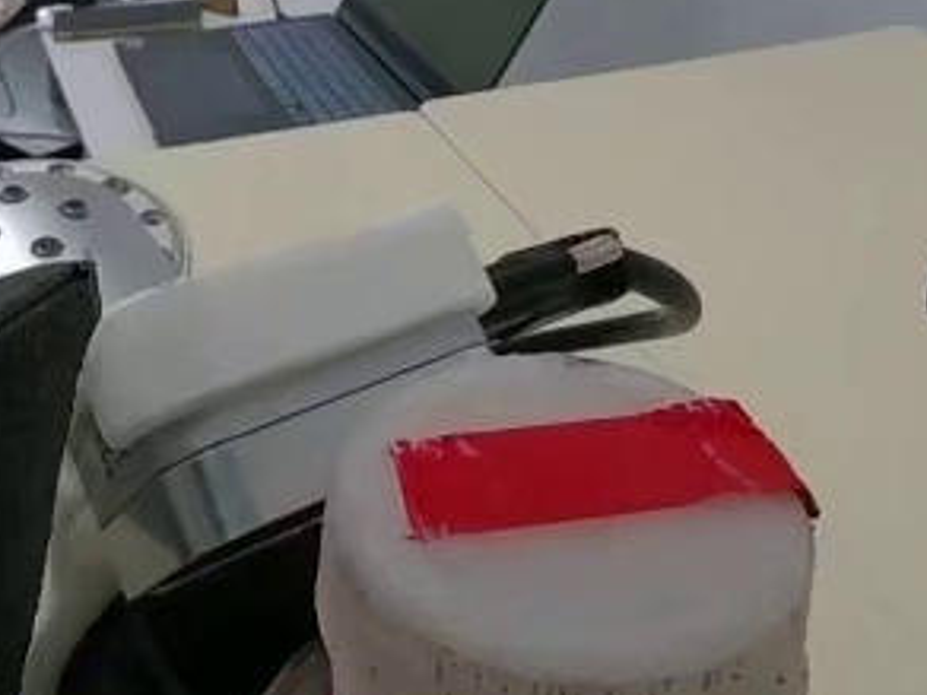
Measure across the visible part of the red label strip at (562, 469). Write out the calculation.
Real span ≈ 2.7 cm
Endpoints: (399, 479), (782, 456)
Span in pixels = √((782 - 399)² + (479 - 456)²) = 384 px
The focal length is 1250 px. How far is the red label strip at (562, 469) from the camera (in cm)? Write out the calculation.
Depth = focal length × real span / span in pixels = 1250 × 2.7 / 384 = 8.8 cm
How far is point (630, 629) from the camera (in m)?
0.076
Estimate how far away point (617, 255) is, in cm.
14.1
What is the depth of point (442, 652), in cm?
7.7
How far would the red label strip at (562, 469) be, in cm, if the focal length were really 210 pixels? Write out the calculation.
Depth = focal length × real span / span in pixels = 210 × 2.7 / 384 = 1.5 cm
